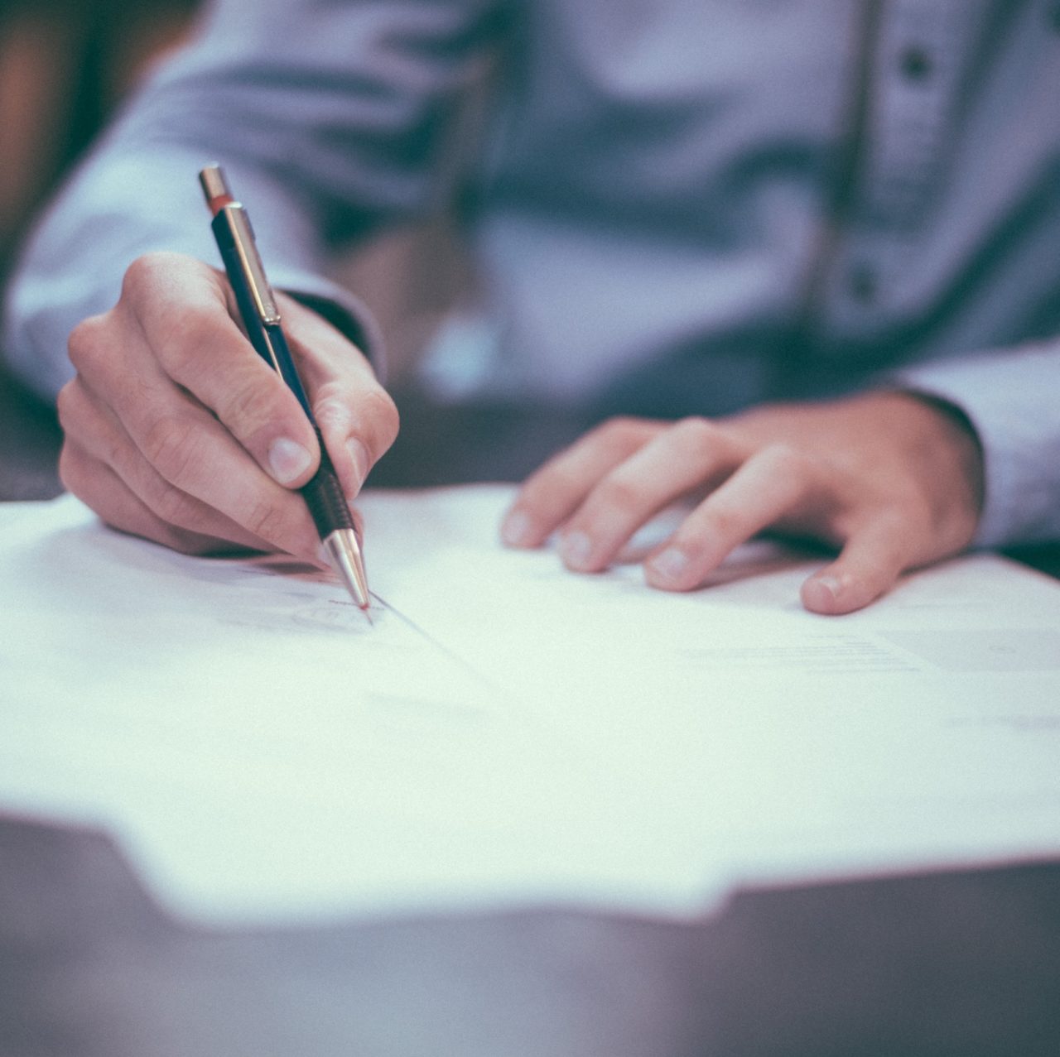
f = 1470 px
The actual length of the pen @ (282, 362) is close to 0.130 m.
